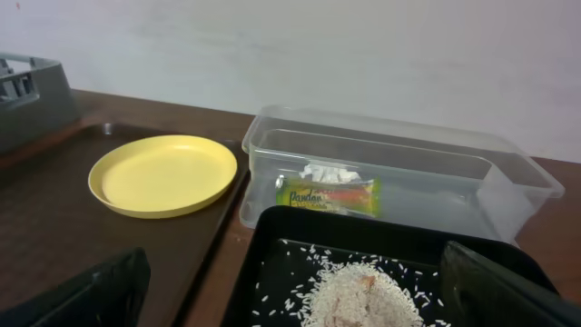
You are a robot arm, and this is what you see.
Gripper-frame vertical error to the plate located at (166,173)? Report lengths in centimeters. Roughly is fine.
The up/down offset of the plate located at (166,173) from the tool axis, in the gripper's own frame, is 11 cm down.
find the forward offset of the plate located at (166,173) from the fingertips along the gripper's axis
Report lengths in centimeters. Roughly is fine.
Close to 29 cm.
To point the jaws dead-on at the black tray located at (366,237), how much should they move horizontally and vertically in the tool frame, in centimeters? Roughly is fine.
Go 8 cm to the right and 13 cm down.
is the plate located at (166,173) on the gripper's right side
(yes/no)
No
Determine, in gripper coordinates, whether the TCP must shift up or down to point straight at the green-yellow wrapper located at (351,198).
Shift down.
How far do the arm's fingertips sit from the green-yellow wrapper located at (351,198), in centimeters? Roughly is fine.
roughly 28 cm
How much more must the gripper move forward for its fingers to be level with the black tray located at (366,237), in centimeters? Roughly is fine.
17 cm more.
